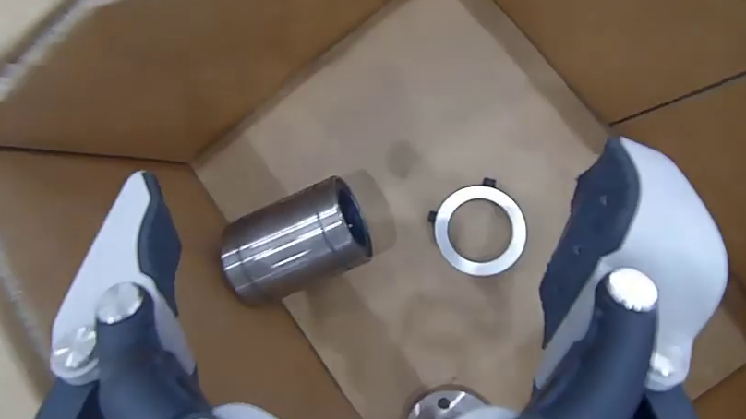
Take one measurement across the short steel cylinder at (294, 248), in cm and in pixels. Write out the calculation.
True span ≈ 4.5 cm
Edge pixels: (275, 202), (309, 282)
Apparent span = √((309 - 275)² + (282 - 202)²) = 87 px
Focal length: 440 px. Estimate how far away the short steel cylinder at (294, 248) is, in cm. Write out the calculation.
Distance = focal length · true span / apparent span = 440 · 4.5 / 87 = 22.8 cm
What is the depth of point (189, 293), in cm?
19.9
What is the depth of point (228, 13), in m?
0.185
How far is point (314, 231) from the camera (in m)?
0.222
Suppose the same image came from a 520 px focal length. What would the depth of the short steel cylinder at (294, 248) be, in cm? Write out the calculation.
Distance = focal length · true span / apparent span = 520 · 4.5 / 87 = 26.9 cm
